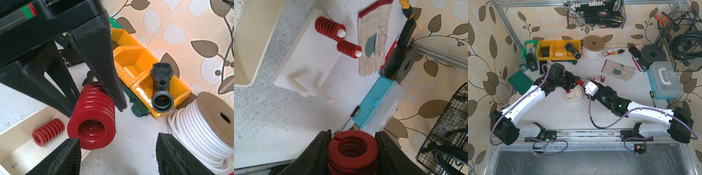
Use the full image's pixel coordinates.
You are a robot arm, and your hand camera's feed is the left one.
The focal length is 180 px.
[request] Side offset from my fingertips to the black pipe fitting @ (162,93)? Report lengths in inches. No need to be exact.
[reply] 5 right
[request] How far do the arm's fingertips sit from the small red spring @ (48,132)? Report lengths in inches. No need to be exact.
[reply] 10
[request] How would the gripper need to translate, in its own coordinates, for its tips to touch the beige tray @ (8,158)? Report lengths in inches. No need to be exact.
[reply] 7 left, 6 down and 5 forward
[request] depth of the black pipe fitting @ (162,93)
Report lengths in inches. No need to be exact.
[reply] 18
